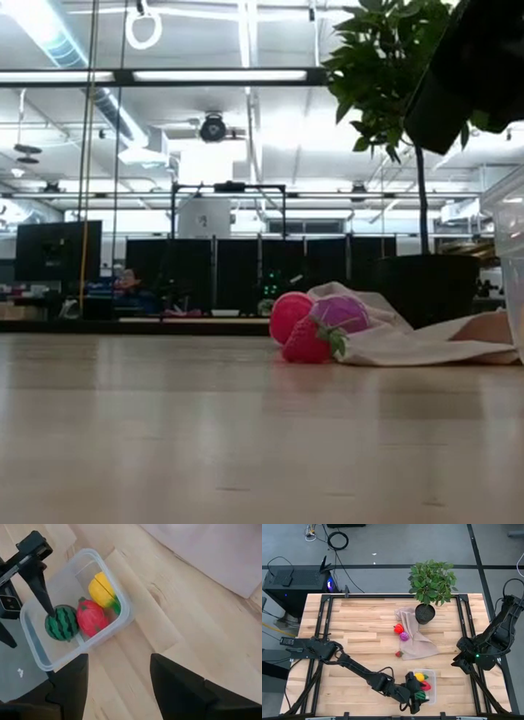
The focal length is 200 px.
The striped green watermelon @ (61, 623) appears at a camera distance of 12.7 inches.
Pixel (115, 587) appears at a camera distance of 10.2 inches.
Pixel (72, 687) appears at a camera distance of 2.6 inches.
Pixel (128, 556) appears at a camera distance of 13.6 inches.
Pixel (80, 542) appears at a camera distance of 15.2 inches.
